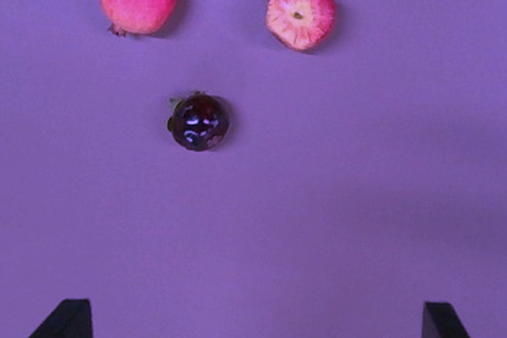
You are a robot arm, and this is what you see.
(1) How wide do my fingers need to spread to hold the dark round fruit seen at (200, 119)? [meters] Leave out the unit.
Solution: 0.060
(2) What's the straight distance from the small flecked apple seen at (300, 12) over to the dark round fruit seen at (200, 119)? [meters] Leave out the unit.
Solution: 0.150
